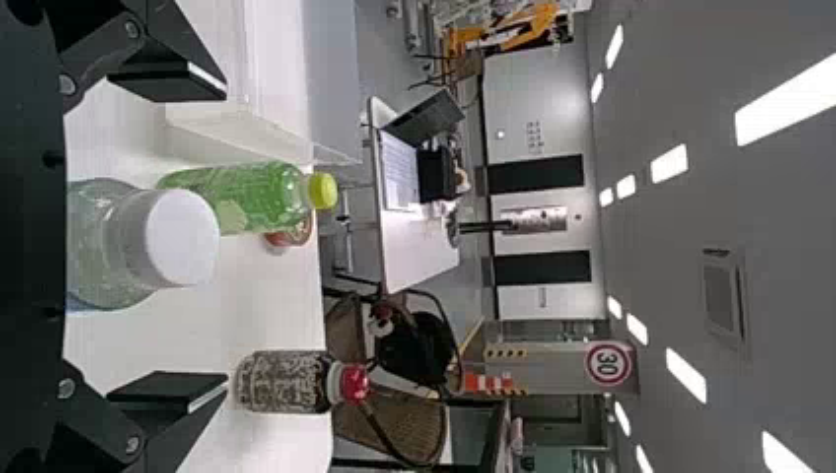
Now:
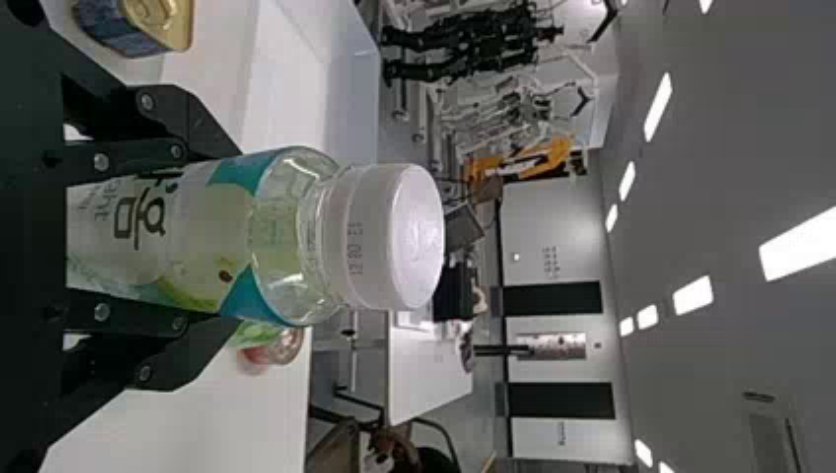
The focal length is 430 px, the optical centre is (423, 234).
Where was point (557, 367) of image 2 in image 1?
[539, 239]
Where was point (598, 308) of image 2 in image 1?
[580, 181]
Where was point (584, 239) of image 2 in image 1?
[568, 111]
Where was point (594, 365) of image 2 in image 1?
[574, 235]
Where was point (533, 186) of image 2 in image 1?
[516, 57]
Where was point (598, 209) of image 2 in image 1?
[583, 79]
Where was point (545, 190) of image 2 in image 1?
[528, 61]
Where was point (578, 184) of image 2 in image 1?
[563, 53]
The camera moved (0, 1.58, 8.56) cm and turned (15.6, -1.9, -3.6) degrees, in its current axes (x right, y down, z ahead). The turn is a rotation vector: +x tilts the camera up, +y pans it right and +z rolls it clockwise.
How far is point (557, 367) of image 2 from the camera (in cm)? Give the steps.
In image 1: (539, 239)
Lens distortion: small
Corrected for the turn = (539, 239) rotated by (-15.6, 1.9, 3.6) degrees = (556, 368)
Parallax in x = 556 - 557 = -1 px, too small to triangulate
Depth ≈ 696.7 cm
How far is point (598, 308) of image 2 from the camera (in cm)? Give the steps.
In image 1: (580, 181)
Lens distortion: small
Corrected for the turn = (580, 181) rotated by (-15.6, 1.9, 3.6) degrees = (597, 310)
Parallax in y = 310 - 308 = 2 px, too small to triangulate
Depth ≈ 695.1 cm
